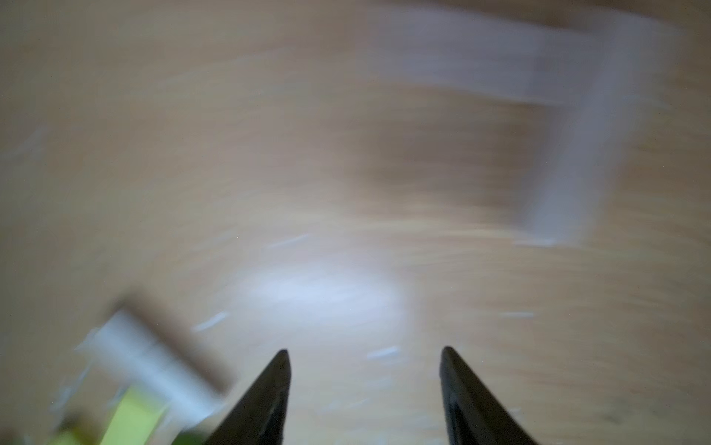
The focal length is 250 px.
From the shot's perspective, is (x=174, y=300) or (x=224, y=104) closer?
(x=224, y=104)

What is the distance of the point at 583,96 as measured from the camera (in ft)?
0.357

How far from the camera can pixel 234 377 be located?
6.89 inches

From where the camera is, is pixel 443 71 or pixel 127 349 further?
pixel 127 349

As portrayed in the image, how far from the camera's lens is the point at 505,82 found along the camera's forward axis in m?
0.111

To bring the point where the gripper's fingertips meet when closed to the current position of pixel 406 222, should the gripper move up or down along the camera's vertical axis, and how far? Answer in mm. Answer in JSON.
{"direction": "up", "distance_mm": 50}

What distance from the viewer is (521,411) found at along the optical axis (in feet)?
0.534

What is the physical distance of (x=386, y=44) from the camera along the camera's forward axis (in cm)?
11.1

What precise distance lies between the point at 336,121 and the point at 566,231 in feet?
0.420

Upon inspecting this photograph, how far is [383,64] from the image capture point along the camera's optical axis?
0.113 meters

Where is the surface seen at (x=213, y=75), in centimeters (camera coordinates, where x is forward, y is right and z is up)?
(12.0, -6.9, 6.5)

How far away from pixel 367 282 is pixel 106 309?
17.7cm

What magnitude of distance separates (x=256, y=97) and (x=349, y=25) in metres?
0.053

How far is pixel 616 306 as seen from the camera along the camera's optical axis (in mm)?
137

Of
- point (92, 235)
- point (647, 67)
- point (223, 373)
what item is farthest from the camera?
point (223, 373)

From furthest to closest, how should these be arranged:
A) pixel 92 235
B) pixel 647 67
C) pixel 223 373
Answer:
1. pixel 223 373
2. pixel 92 235
3. pixel 647 67

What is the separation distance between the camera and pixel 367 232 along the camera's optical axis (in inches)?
5.37

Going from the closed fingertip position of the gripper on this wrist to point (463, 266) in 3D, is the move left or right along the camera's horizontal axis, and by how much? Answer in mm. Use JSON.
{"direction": "right", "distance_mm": 58}

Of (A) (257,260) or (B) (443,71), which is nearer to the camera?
(B) (443,71)

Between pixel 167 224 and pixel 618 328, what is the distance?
26.4 cm

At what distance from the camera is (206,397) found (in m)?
0.182

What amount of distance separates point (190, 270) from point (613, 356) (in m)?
0.257

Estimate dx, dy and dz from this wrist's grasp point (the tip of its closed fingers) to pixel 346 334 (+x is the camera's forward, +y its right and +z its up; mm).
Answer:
(62, -7, -16)

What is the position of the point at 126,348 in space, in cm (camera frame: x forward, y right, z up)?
(17.5, -16.3, -8.3)

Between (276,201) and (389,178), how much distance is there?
2.43 inches

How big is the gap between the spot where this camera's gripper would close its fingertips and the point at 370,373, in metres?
0.082

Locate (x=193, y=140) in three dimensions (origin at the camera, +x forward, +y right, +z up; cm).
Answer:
(13.0, -8.5, 3.9)
